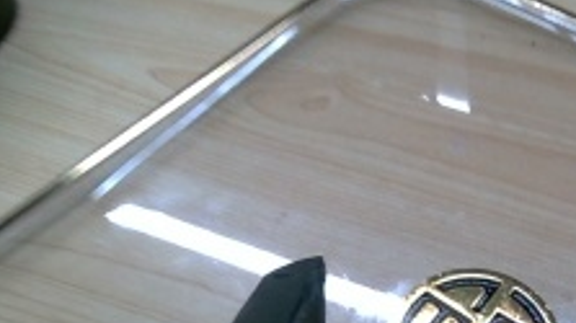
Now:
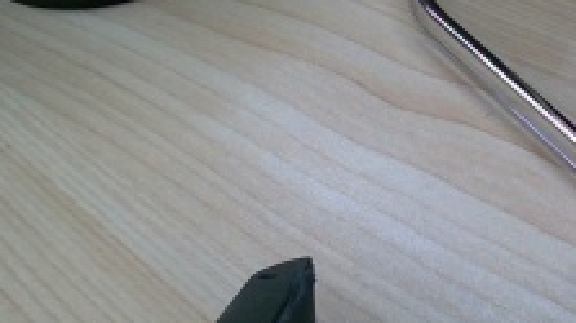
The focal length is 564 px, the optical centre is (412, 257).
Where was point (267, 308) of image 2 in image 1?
on the gripper
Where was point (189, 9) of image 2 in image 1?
out of view
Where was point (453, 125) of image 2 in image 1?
out of view
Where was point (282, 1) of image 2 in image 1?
out of view
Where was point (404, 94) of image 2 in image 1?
out of view
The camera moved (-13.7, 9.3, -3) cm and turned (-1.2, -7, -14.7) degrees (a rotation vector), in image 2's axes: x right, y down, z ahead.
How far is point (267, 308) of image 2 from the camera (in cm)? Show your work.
Match in image 1: it moves with the camera, so can't triangulate
Depth by eye ≈ 7.5 cm
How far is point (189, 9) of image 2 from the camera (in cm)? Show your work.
Match in image 1: out of view, so can't triangulate
Depth by eye ≈ 16.5 cm
